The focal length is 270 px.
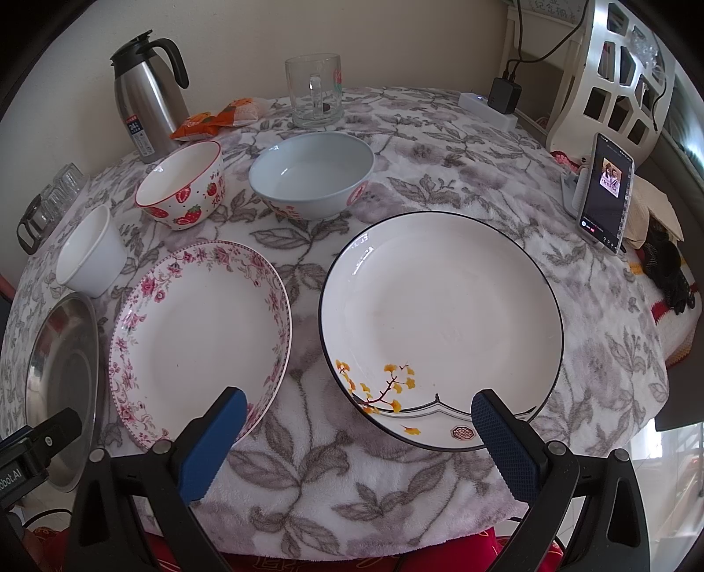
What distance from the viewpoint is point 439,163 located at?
0.285 meters

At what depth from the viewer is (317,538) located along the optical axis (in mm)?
131

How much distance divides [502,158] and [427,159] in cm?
12.6

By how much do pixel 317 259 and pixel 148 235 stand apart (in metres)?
0.238

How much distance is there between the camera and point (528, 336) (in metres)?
0.183

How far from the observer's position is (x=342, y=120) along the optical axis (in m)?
0.341

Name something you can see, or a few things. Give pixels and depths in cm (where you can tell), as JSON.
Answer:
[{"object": "glass mug", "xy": [315, 90]}, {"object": "black-rimmed plate", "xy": [440, 326], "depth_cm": 19.6}, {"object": "pale blue bowl", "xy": [313, 181], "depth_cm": 24.0}, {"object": "floral cloth", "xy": [352, 484], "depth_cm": 15.0}, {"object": "steel thermos", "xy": [145, 97]}, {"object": "flowered plate", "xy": [198, 335], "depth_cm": 19.4}]

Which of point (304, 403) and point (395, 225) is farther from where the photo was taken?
point (395, 225)

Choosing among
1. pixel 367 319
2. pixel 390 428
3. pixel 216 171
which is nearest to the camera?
pixel 390 428

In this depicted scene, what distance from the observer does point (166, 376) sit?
0.586ft

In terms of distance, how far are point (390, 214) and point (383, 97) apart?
34.7cm

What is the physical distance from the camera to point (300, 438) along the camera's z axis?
16.4 cm

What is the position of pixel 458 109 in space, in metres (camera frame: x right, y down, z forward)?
(0.192, -0.379, 0.378)

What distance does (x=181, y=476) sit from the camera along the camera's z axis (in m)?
0.053

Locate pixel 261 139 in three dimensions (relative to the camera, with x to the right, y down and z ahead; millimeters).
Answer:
(-141, -253, 325)

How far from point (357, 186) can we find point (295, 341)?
0.128 metres

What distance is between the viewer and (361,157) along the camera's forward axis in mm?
226

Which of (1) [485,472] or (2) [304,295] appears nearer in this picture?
(1) [485,472]
